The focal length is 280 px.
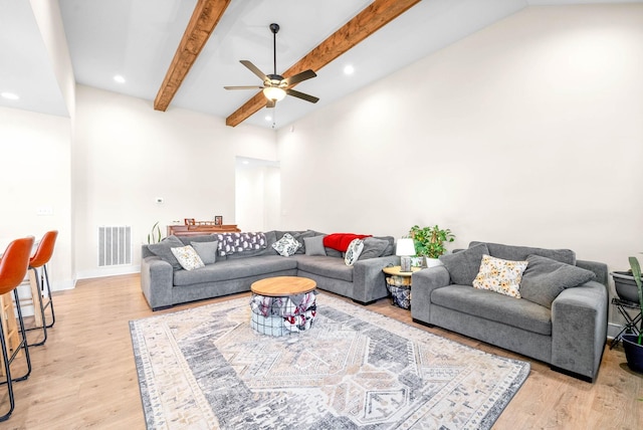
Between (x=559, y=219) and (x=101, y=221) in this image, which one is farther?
(x=101, y=221)

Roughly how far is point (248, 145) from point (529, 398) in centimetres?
682

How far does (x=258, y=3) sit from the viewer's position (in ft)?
9.98

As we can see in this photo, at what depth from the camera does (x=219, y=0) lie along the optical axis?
2.74 m

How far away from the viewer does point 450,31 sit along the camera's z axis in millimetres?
3570

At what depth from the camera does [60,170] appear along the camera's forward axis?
13.9ft

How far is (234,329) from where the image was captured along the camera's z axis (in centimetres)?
284

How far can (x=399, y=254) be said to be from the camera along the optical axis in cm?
357

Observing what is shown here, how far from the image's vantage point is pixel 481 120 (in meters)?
3.60

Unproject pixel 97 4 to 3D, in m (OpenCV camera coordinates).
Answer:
(-2.40, -2.26, 3.04)

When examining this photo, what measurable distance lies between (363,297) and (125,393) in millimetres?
2509

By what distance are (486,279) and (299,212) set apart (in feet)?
14.6

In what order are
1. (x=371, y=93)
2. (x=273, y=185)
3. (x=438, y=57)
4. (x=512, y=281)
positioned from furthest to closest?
1. (x=273, y=185)
2. (x=371, y=93)
3. (x=438, y=57)
4. (x=512, y=281)

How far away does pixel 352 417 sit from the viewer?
5.34 ft

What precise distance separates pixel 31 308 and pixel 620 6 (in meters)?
6.71

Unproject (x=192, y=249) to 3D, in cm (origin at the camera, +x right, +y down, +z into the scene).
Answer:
(-181, 48, 396)

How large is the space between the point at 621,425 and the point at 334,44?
13.7 feet

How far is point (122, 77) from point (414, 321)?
19.1 feet

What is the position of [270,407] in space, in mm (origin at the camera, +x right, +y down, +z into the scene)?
(-307, 1165, 1716)

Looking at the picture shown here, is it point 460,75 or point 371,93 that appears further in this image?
point 371,93

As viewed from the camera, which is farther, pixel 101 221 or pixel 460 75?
pixel 101 221

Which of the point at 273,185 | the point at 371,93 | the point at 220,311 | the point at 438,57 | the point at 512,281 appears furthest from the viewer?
the point at 273,185

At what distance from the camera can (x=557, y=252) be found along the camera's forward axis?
2.75 metres
